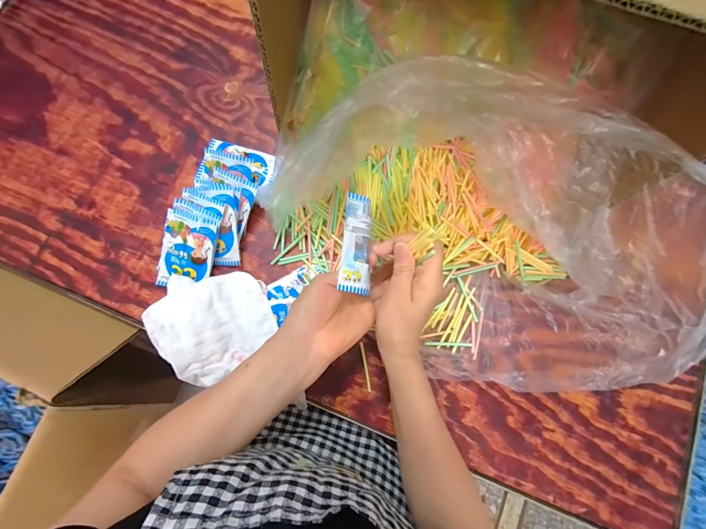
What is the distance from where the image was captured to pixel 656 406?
1.269 feet

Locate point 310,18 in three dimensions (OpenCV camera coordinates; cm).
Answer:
(-4.9, -28.6, 34.9)

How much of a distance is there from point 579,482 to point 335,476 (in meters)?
0.32

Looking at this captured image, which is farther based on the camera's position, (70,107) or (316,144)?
(70,107)

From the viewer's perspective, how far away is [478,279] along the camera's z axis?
0.41 m

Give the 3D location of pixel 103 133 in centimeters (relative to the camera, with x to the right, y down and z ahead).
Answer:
(-37.0, -19.4, 44.6)

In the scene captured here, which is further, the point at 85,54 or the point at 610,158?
the point at 85,54

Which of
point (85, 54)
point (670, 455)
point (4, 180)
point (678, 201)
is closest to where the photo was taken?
point (678, 201)

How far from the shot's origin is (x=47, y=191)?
16.79 inches

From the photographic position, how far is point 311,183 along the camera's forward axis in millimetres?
361

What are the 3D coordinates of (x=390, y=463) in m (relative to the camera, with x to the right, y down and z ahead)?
(0.046, 0.247, 0.373)

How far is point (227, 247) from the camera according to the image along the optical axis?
0.40 metres

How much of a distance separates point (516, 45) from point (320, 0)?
0.22 m

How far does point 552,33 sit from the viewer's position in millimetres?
332

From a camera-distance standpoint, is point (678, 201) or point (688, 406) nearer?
point (678, 201)

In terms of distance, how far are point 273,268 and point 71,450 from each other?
11.38 inches

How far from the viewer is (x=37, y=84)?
0.46 meters

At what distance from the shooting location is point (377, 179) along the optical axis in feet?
1.32

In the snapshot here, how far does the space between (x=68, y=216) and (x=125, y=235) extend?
8.8 cm

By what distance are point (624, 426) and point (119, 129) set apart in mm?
801

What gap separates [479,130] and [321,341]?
0.26 meters

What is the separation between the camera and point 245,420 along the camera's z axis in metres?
0.28

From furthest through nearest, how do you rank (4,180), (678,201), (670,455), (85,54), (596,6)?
(85,54)
(4,180)
(670,455)
(596,6)
(678,201)
